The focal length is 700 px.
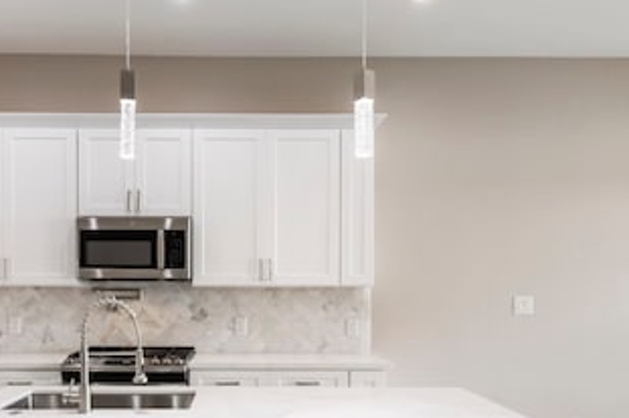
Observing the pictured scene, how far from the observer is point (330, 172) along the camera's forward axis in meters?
4.32

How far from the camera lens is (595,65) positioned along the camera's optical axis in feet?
16.3

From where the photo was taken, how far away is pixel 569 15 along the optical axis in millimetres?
4190

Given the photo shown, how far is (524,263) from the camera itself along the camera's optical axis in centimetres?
477

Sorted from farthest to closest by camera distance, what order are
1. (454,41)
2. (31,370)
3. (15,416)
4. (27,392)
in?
(454,41) → (31,370) → (27,392) → (15,416)

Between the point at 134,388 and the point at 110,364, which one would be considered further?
the point at 110,364

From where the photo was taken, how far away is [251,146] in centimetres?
430

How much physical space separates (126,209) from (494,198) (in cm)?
241

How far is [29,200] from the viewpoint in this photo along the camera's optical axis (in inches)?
162

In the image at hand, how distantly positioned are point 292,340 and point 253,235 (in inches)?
29.9

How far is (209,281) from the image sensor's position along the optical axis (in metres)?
4.19

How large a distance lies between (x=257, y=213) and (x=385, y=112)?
3.82 ft

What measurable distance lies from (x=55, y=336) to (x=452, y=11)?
307cm

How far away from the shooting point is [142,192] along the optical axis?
420 centimetres

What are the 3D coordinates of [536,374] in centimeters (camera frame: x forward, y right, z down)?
(469, 146, 111)

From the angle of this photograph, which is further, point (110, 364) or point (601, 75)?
point (601, 75)

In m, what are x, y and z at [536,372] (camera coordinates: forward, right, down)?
(4.69, 1.46, 1.10)

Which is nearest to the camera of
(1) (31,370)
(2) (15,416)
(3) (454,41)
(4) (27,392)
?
(2) (15,416)

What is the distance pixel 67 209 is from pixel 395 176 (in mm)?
2116

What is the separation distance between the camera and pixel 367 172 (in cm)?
436

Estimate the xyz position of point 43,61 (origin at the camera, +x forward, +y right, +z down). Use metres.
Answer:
(4.52, -1.77, -0.96)

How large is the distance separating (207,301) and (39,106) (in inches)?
66.2

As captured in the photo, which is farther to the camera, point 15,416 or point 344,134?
point 344,134
